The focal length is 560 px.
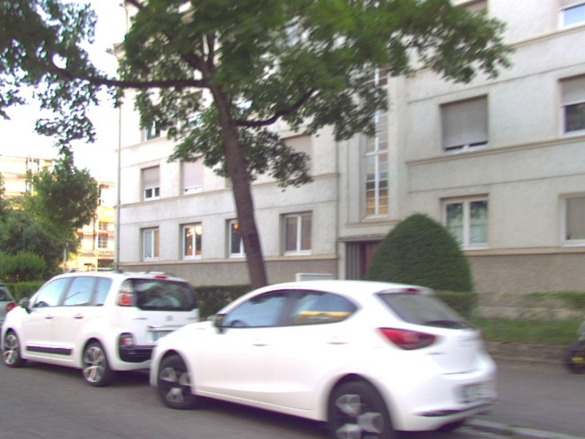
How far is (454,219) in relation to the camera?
62.0ft

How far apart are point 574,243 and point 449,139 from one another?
4982mm

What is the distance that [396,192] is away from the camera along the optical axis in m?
19.7

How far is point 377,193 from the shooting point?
22.9m

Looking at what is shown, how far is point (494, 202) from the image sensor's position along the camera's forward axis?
17.4 meters

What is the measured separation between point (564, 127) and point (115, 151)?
73.2ft

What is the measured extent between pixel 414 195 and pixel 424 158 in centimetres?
119

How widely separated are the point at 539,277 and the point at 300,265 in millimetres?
8682

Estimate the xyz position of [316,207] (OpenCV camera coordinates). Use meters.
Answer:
(0.94, -0.43, 21.51)

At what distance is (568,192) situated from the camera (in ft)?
53.2

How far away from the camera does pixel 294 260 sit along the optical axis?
21.9m

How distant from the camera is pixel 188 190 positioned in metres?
26.7

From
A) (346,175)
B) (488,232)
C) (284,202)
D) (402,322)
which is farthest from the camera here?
(284,202)

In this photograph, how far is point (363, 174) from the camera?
819 inches

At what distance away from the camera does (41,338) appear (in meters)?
8.45

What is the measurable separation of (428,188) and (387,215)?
1986 millimetres

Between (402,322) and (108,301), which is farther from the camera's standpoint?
(108,301)

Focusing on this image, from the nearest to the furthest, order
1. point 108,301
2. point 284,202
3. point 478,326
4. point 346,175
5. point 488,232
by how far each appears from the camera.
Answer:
point 478,326 → point 108,301 → point 488,232 → point 346,175 → point 284,202

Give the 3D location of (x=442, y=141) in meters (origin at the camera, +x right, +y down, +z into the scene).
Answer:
(4.89, -2.45, 18.78)

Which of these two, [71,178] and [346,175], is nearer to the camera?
[71,178]

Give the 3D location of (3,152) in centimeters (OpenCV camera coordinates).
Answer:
(-3279, -739, 6301)

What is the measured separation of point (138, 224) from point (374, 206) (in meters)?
12.7
